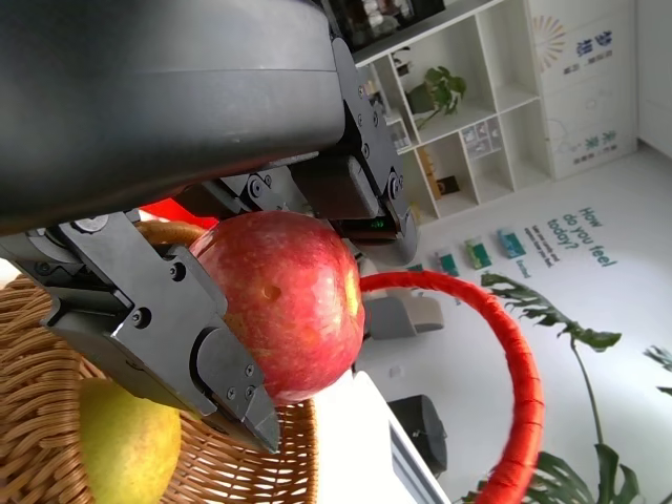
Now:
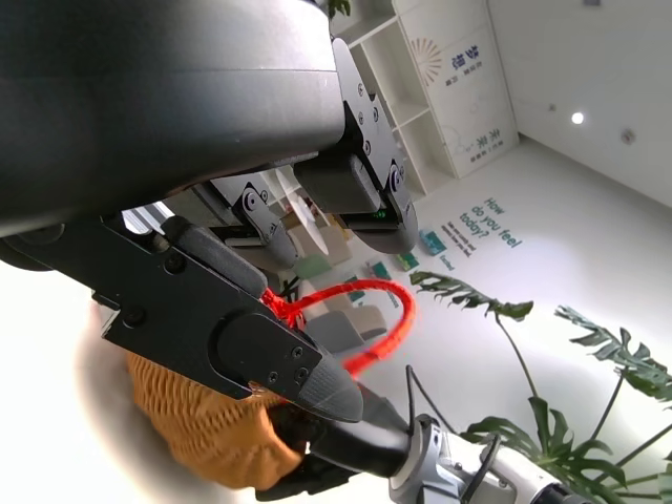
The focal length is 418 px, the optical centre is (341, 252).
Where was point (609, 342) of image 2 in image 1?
out of view
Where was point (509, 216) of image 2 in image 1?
[606, 232]
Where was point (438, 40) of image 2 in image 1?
[565, 20]
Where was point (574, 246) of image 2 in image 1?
out of view
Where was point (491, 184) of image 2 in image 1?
[593, 192]
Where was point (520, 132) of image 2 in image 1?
[640, 138]
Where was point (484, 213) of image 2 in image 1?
[577, 223]
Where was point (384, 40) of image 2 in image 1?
[502, 14]
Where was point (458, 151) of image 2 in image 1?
[561, 150]
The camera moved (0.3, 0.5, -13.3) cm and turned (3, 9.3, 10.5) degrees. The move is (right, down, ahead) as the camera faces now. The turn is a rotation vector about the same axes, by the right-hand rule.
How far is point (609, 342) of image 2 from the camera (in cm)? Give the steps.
Match in image 1: out of view, so can't triangulate
Depth ≈ 197.1 cm
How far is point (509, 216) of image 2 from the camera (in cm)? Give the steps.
Match in image 1: (606, 232)
Lens distortion: small
Without the rotation = (606, 232) rotated by (-3, -9.3, -10.5) degrees = (513, 217)
Disparity in x = 513 − 509 = 4 px, too small to triangulate
Depth ≈ 359.1 cm
